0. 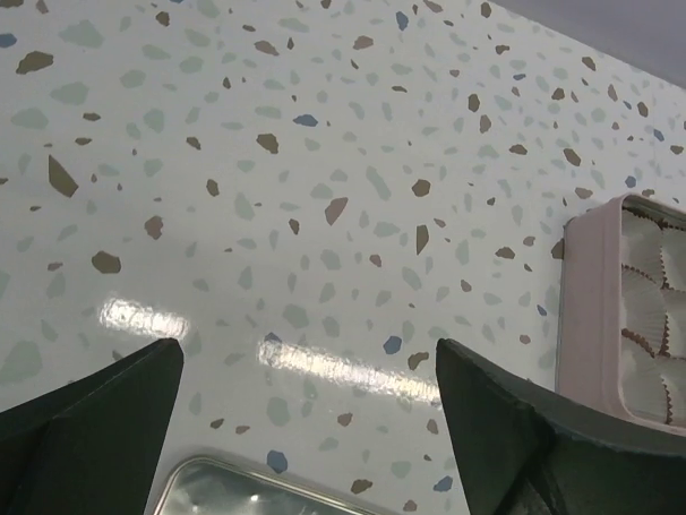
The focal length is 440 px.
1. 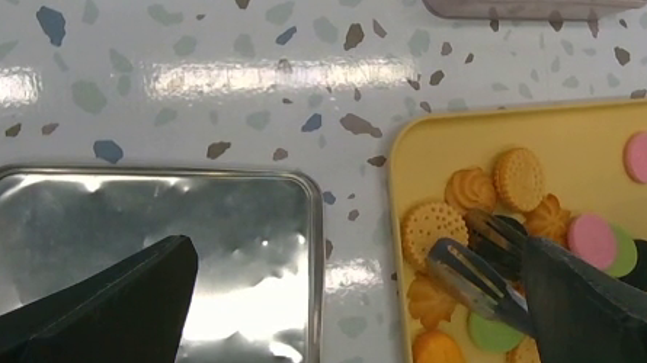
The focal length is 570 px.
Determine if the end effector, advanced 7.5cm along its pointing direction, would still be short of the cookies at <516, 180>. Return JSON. {"result": true}
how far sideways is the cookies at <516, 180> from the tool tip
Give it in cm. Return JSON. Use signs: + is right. {"right_cm": 10.2}
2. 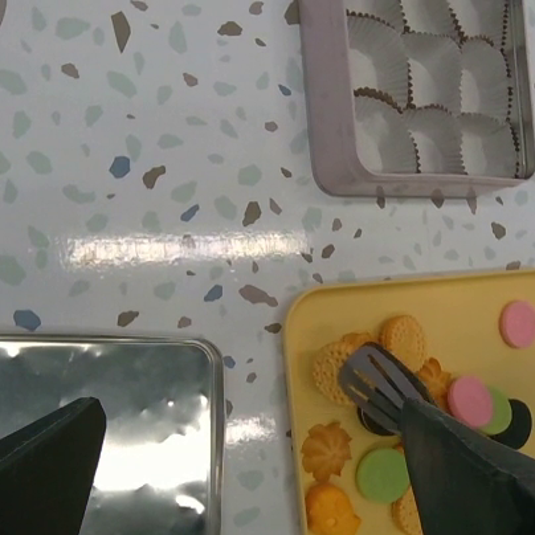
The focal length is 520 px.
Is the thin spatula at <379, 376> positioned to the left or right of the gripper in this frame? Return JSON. {"result": "right"}
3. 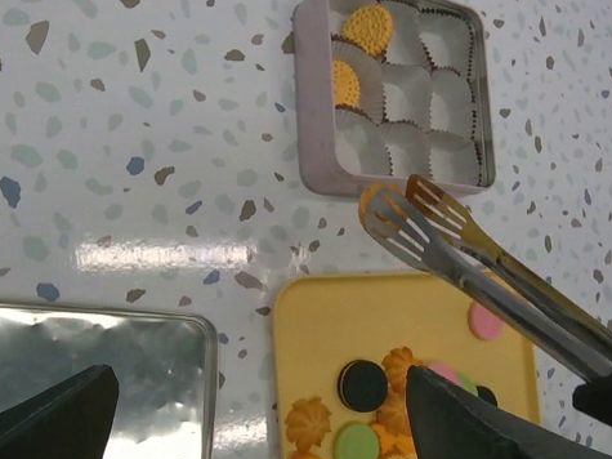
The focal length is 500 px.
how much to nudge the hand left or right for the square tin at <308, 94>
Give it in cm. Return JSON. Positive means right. {"right_cm": 2.9}
